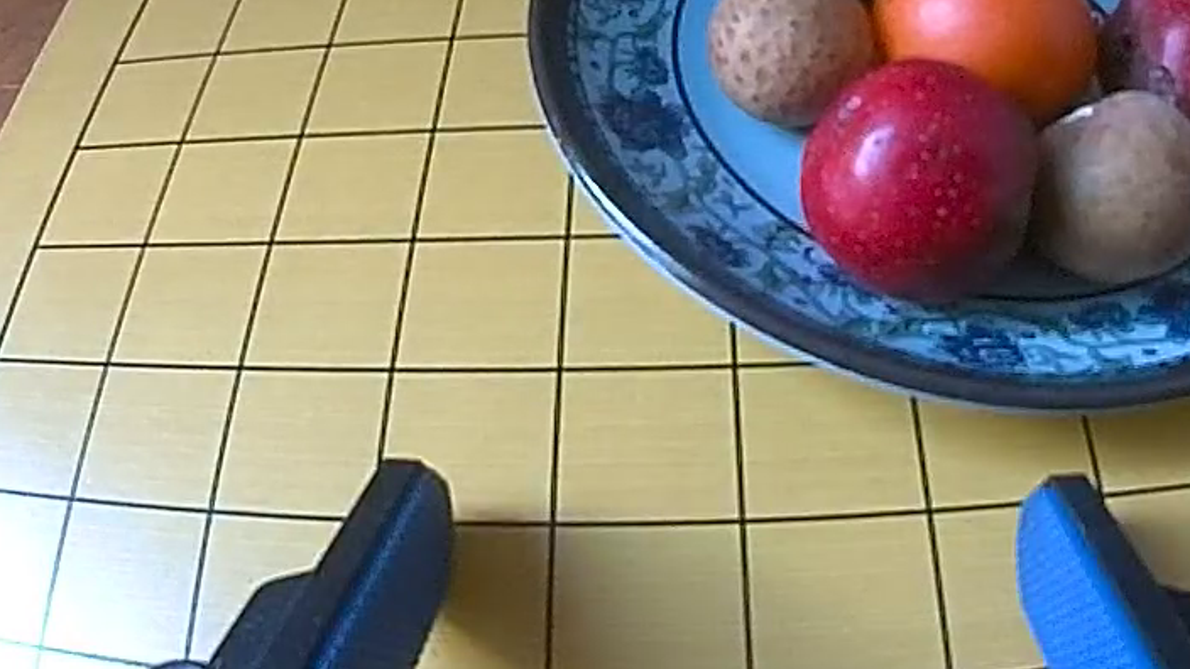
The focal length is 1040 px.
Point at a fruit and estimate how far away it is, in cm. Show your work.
Position in the image: (918, 173)
Endpoints: (893, 294), (940, 63)
Size in pixels = √((940 - 893)² + (294 - 63)²) = 236 px
Real size ≈ 2.9 cm
Distance from the camera = focal length · real size / size in pixels = 1040 · 2.9 / 236 = 12.8 cm
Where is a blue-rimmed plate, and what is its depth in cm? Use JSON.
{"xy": [692, 181], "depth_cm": 14.8}
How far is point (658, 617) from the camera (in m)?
0.116
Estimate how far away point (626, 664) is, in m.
0.112
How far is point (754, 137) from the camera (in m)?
0.156
